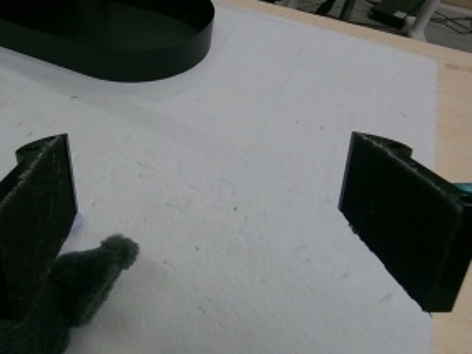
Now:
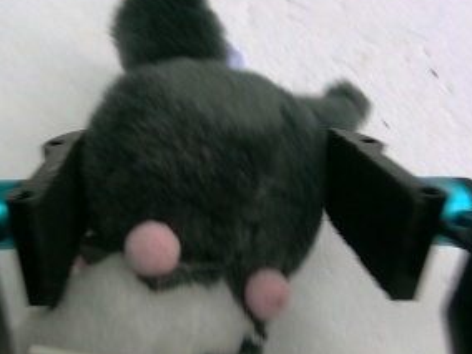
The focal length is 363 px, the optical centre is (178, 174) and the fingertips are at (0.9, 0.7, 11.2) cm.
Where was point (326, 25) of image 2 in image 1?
[164, 180]
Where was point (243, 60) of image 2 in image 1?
[101, 210]
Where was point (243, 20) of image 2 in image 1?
[106, 181]
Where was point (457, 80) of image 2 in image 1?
[251, 212]
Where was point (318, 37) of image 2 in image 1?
[157, 188]
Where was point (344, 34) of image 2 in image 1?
[176, 185]
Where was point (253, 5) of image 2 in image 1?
[115, 169]
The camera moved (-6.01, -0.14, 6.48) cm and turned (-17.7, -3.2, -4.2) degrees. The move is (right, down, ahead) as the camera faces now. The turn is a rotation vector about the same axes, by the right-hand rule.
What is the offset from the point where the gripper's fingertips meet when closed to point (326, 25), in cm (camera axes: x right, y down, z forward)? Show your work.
In image 1: (164, 180)
Lens distortion: small
With the camera's turn undone = (164, 180) rotated by (17.7, 3.2, 4.2) degrees = (188, 64)
Disparity in x = 188 - 326 = -138 px
Pixels from centre = 188 - 178 = 10 px
Depth = (focal length * move right - pixels from centre * move ahead) / disparity = (363 * (-6.01) - 10 * 6.48) / (-138) = (-2181.63 - 64.8) / (-138) = -2246.43 / (-138) = 16.3 cm
Right of the camera = (x - centre x) * depth / focal length = (326 - 178) * 16.3 / 363 = 6.6 cm
Down from the camera = (y - centre y) * depth / focal length = (25 - 174) * 16.3 / 363 = -6.7 cm
Offset = (right, down, depth) - fingertips = (6.6, -6.7, 16.3) - (0.9, 0.7, 11.2) = (5.7, -7.4, 5.1) cm
Between the fingers? no
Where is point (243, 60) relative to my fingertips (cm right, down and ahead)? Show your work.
In image 1: (101, 210)
Lens distortion: small
With the camera's turn undone = (101, 210) rotated by (17.7, 3.2, 4.2) degrees = (123, 92)
Disparity in x = 123 - 243 = -120 px
Pixels from centre = 123 - 178 = -55 px
Depth = (focal length * move right - pixels from centre * move ahead) / disparity = (363 * (-6.01) - (-55) * 6.48) / (-120) = (-2181.63 - (-356.4)) / (-120) = -1825.23 / (-120) = 15.2 cm
Right of the camera = (x - centre x) * depth / focal length = (243 - 178) * 15.2 / 363 = 2.7 cm
Down from the camera = (y - centre y) * depth / focal length = (60 - 174) * 15.2 / 363 = -4.8 cm
Offset = (right, down, depth) - fingertips = (2.7, -4.8, 15.2) - (0.9, 0.7, 11.2) = (1.8, -5.5, 4.0) cm
Between the fingers? no
